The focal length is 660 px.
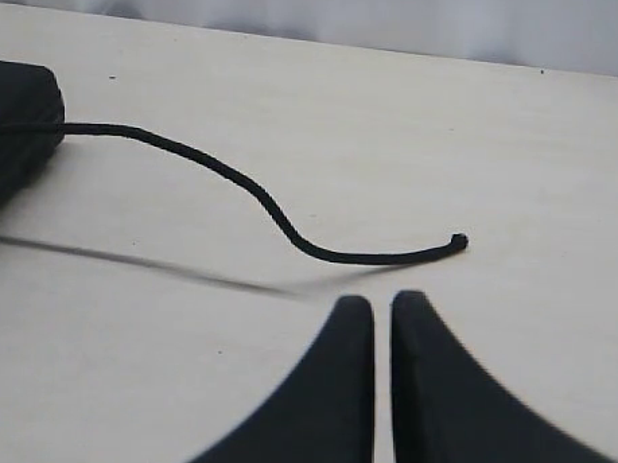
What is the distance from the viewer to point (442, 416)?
7.6 centimetres

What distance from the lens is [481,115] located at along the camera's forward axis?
23.05 inches

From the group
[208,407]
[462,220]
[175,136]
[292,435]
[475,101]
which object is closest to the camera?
[292,435]

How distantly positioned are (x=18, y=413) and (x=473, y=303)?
24.5cm

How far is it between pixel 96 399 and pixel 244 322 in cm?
8.3

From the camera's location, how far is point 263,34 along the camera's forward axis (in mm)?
717

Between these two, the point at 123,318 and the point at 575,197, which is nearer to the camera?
the point at 123,318

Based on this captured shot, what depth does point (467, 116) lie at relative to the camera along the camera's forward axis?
0.582 metres

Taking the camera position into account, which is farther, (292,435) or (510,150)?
(510,150)

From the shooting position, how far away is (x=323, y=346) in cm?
9.7

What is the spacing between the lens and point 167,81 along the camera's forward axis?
23.87 inches

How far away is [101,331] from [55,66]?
0.344 metres

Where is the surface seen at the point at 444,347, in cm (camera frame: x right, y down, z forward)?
(1.9, 1.6, 9.4)

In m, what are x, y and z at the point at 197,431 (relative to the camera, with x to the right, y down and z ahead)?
(-0.051, 0.092, 0.320)

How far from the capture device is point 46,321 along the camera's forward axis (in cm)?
37.2

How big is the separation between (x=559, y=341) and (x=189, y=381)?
0.203 metres

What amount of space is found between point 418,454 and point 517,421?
0.051 feet

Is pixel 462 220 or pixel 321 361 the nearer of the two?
pixel 321 361

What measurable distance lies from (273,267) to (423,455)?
13.31 inches

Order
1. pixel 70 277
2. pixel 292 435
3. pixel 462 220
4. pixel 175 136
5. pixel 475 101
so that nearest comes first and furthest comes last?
pixel 292 435
pixel 70 277
pixel 462 220
pixel 175 136
pixel 475 101

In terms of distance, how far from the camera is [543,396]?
1.126ft

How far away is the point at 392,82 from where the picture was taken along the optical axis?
630 millimetres

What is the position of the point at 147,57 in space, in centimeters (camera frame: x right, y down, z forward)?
(-15.5, -16.9, 64.6)
